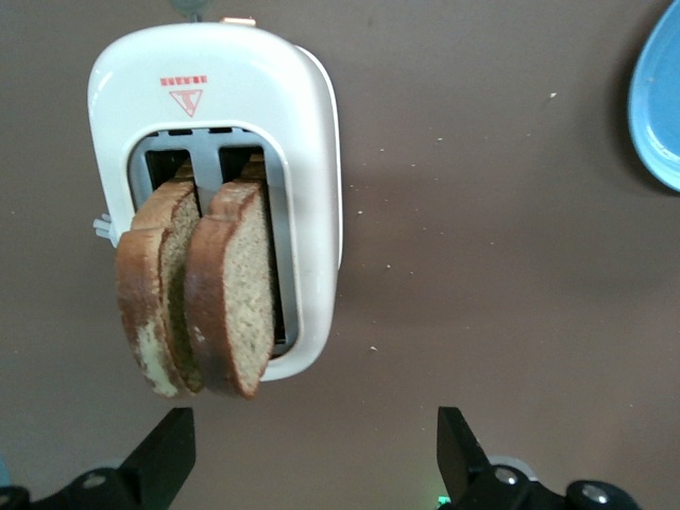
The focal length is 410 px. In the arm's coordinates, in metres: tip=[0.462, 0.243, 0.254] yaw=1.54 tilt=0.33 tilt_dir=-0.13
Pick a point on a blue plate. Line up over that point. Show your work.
Blue plate: at (655, 87)
Going straight down, the gripper lands at: (333, 284)
Gap right in the image ~ 0.269 m
Gap up in the image ~ 0.112 m
Image right, in the arm's axes = (cos(yaw), sin(yaw)) = (cos(1.54), sin(1.54)) = (0.031, 1.000)
Image up, in the arm's axes = (-sin(yaw), cos(yaw)) = (-1.000, 0.031)
Move = gap right * image right + gap up * image up = 0.269 * (0.031, 1.000) + 0.112 * (-1.000, 0.031) = (-0.104, 0.272) m
Target = tip + move = (0.462, 0.243) + (-0.104, 0.272) = (0.358, 0.515) m
Length of the move = sqrt((-0.104)**2 + 0.272**2) = 0.291 m
Lined up before the move (within 0.02 m)? 0.291 >= 0.02, so no
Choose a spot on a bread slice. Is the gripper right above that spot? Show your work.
Bread slice: at (152, 250)
Going straight down, the gripper lands at: (333, 284)
Gap right in the image ~ -0.076 m
Gap up in the image ~ 0.055 m
Image right, in the arm's axes = (cos(yaw), sin(yaw)) = (cos(1.54), sin(1.54)) = (0.031, 1.000)
Image up, in the arm's axes = (-sin(yaw), cos(yaw)) = (-1.000, 0.031)
Move = gap right * image right + gap up * image up = -0.076 * (0.031, 1.000) + 0.055 * (-1.000, 0.031) = (-0.057, -0.074) m
Target = tip + move = (0.462, 0.243) + (-0.057, -0.074) = (0.405, 0.169) m
Length of the move = sqrt((-0.057)**2 + (-0.074)**2) = 0.093 m
Lined up (within 0.02 m)? 0.093 >= 0.02, so no
